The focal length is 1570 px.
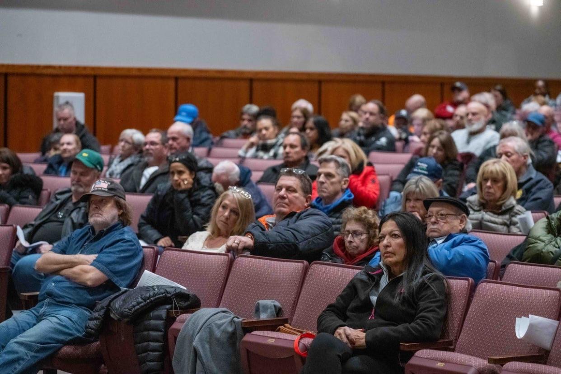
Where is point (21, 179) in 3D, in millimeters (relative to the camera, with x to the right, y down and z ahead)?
(-2047, -59, 12397)

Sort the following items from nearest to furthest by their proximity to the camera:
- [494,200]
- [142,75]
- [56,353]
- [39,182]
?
[56,353], [494,200], [39,182], [142,75]

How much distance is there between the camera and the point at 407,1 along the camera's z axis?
77.5 feet

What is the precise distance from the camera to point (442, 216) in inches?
308

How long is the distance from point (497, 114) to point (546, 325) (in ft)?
44.6

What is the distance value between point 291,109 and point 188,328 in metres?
14.5

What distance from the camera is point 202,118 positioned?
871 inches

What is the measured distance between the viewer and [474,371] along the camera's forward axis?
5846 mm

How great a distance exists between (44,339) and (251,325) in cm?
115

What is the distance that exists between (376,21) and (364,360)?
17086mm

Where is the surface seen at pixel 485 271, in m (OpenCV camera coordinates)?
(0.97, 0.40, 7.40)

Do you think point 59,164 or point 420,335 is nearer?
point 420,335

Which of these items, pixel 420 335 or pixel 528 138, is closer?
pixel 420 335

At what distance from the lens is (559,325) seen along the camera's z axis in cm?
627

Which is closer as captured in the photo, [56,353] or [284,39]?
[56,353]

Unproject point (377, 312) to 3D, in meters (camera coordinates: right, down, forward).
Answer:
(0.43, 0.55, 6.90)

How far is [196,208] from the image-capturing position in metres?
10.6

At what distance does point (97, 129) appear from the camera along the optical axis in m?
20.6

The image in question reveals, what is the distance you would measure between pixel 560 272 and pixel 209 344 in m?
1.67

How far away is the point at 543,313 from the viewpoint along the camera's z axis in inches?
254

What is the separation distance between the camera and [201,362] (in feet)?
23.2

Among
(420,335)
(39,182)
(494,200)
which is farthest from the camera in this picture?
(39,182)

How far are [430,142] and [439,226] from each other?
4.95 m
